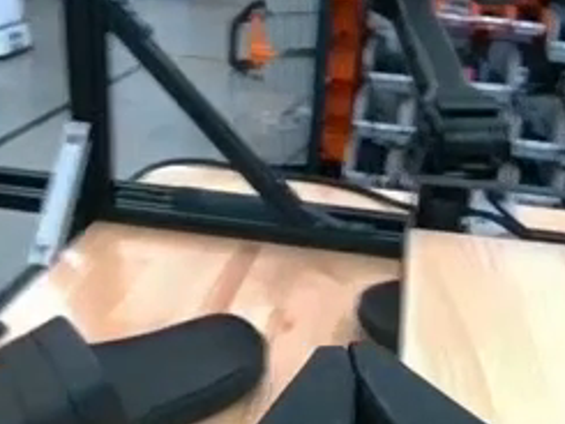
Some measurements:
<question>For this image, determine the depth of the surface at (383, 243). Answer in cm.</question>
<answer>73.0 cm</answer>
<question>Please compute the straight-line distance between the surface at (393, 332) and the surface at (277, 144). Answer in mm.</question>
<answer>2255 mm</answer>
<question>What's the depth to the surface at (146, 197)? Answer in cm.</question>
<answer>79.9 cm</answer>
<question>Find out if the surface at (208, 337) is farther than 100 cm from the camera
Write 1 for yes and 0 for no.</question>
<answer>0</answer>
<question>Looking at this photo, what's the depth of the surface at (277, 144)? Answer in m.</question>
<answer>2.815 m</answer>
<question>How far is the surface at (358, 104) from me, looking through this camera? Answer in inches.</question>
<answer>93.3 in</answer>
